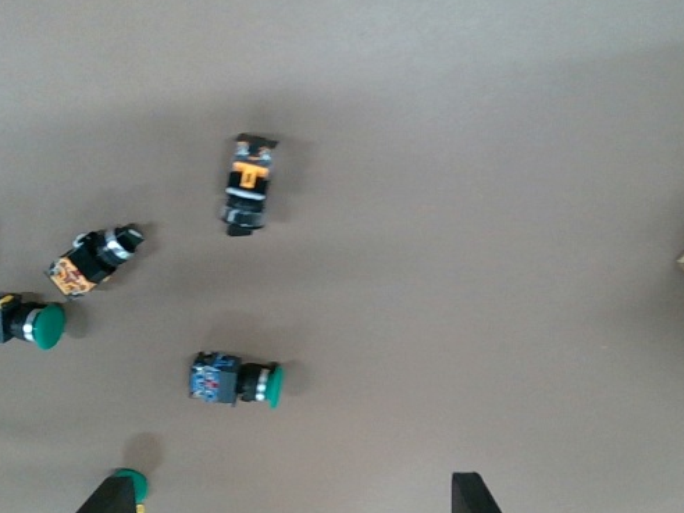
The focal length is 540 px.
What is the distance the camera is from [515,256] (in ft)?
1.48

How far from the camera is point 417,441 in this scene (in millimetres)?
512

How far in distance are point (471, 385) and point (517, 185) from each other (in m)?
0.19

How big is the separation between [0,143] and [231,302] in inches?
8.61

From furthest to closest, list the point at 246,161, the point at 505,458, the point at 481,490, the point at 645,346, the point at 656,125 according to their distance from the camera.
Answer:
the point at 505,458
the point at 645,346
the point at 656,125
the point at 246,161
the point at 481,490

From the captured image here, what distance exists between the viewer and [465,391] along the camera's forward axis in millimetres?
494

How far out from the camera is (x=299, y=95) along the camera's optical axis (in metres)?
0.41

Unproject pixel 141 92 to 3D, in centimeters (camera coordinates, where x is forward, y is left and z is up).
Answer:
(40.7, 15.1, 12.3)

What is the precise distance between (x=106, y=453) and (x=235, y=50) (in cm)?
39.5

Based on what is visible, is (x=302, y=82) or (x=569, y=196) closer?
(x=302, y=82)

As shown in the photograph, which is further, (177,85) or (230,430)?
(230,430)

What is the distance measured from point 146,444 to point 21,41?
0.36m

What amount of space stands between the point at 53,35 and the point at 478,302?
39.1 centimetres

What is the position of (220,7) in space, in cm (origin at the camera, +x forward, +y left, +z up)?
(38.9, 8.7, 17.7)

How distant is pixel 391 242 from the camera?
0.45 metres

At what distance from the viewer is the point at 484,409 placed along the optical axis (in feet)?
1.64

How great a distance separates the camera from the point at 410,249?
449 mm

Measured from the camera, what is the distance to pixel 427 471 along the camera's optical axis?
524 millimetres

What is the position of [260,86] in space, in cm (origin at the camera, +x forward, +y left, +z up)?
(40.7, 6.1, 12.6)

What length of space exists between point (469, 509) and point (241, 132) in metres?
0.35

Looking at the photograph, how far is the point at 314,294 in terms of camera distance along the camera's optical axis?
0.46m

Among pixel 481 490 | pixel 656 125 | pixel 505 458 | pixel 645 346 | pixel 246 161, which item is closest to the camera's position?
pixel 481 490

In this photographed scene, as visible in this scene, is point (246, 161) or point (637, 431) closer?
point (246, 161)
